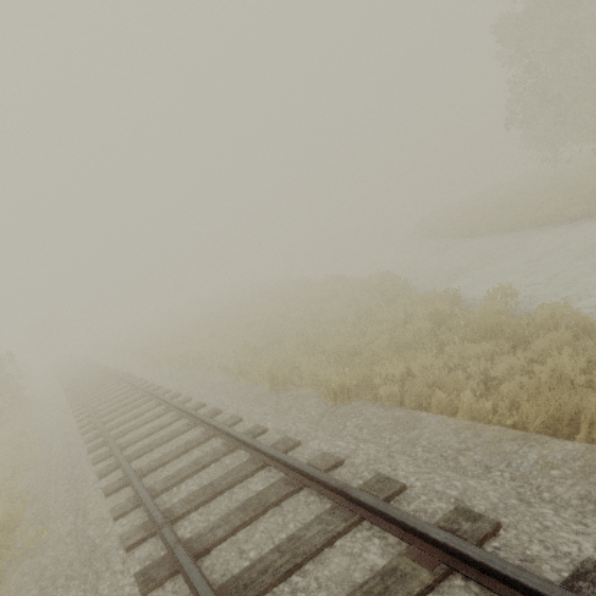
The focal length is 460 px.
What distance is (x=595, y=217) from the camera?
17.1m

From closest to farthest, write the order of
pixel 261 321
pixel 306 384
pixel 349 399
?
pixel 349 399 < pixel 306 384 < pixel 261 321

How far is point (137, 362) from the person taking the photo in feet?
69.9

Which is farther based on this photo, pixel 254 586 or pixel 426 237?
pixel 426 237

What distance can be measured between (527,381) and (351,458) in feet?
8.55

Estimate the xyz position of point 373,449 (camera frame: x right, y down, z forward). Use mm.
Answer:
(869, 1802, 5307)

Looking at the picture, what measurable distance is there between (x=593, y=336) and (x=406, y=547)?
19.3ft

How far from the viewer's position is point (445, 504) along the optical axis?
383 centimetres

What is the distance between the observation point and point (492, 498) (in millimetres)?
3759

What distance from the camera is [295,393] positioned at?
28.4 feet

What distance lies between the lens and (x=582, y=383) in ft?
18.5

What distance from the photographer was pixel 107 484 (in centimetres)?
699

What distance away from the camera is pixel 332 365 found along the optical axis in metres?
10.3

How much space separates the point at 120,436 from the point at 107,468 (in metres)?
1.84

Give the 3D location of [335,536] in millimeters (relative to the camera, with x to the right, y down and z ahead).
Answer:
(324, 2077, 3796)

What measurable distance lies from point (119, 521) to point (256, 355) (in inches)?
349

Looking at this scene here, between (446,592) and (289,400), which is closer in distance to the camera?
(446,592)

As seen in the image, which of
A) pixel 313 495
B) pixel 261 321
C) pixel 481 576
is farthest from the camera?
pixel 261 321

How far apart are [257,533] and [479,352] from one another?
5.16 meters

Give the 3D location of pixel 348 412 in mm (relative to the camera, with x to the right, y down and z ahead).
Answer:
(740, 1742, 6826)

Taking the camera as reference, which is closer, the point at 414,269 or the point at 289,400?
the point at 289,400
